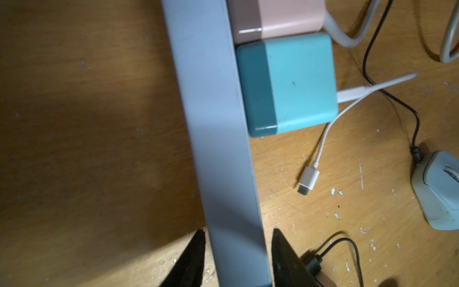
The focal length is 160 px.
How far do I shift left or right to line up with the power strip at pixel (223, 124)? Answer: 5 mm left
